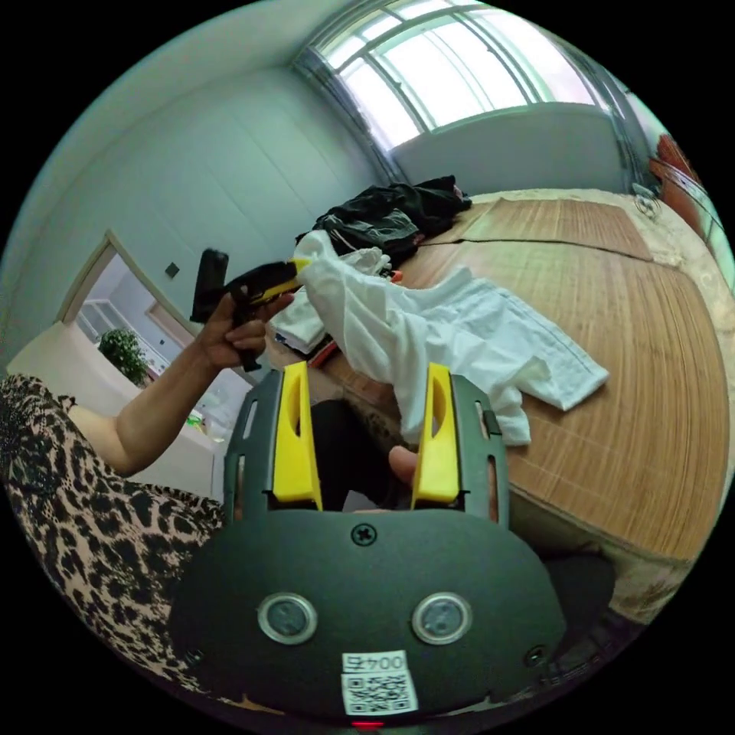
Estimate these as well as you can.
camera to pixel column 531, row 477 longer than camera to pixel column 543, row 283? no
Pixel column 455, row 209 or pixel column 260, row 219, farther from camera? pixel column 260, row 219
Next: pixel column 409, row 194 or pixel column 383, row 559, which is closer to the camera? pixel column 383, row 559
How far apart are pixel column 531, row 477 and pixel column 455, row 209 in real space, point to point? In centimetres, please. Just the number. 146.0
